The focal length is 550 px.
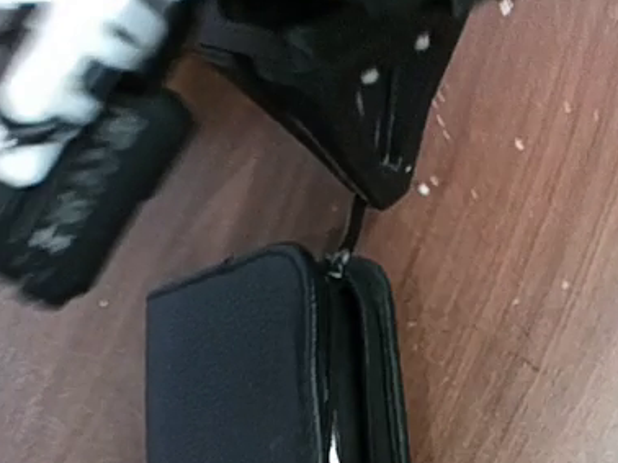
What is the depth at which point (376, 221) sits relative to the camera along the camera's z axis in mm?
227

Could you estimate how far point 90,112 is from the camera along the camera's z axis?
88mm

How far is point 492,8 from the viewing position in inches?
9.52

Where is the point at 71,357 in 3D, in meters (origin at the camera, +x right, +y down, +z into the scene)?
(-0.125, 0.064, 0.265)

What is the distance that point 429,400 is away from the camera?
0.194m

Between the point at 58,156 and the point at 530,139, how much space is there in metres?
0.184

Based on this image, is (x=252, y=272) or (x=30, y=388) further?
(x=30, y=388)

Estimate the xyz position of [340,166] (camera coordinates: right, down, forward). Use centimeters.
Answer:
(0.9, -1.9, 15.9)

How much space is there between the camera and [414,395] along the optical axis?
197mm

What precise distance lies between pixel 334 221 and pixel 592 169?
11.0cm

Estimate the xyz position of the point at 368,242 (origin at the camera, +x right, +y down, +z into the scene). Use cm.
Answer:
(2.4, 0.5, 22.5)

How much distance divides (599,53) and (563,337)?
0.128 metres

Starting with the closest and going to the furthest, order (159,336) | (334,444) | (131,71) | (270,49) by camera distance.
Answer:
(131,71) → (270,49) → (334,444) → (159,336)

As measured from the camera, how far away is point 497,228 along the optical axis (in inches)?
8.15

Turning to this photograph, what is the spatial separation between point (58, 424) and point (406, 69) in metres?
0.237

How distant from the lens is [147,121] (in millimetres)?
101

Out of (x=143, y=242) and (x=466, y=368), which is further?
(x=143, y=242)

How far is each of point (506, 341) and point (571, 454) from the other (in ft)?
0.159

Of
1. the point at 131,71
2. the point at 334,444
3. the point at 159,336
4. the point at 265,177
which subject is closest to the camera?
the point at 131,71

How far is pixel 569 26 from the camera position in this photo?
0.224m

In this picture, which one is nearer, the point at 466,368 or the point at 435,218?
the point at 466,368

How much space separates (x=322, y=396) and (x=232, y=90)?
0.583 feet

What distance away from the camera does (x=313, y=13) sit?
0.114 meters
